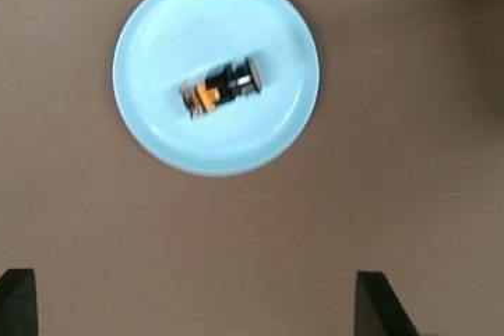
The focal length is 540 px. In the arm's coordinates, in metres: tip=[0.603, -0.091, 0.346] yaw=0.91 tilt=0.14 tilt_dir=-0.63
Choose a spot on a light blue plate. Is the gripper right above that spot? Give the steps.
Light blue plate: pixel (203, 21)
Where the gripper would land: (216, 87)
Offset right in the image ≈ -0.011 m
Offset up in the image ≈ 0.055 m
Image right, in the arm's axes = (cos(yaw), sin(yaw)) = (cos(0.91), sin(0.91)) = (0.614, 0.790)
Image up, in the arm's axes = (-sin(yaw), cos(yaw)) = (-0.790, 0.614)
Move = offset right × image right + offset up × image up = -0.011 × (0.614, 0.790) + 0.055 × (-0.790, 0.614) = (-0.050, 0.025) m
Goal = tip + move = (0.603, -0.091) + (-0.050, 0.025) = (0.553, -0.066) m
Length of the move = √((-0.050)² + 0.025²) = 0.056 m
Lined up (within 0.02 m)? 0.056 ≥ 0.02, so no
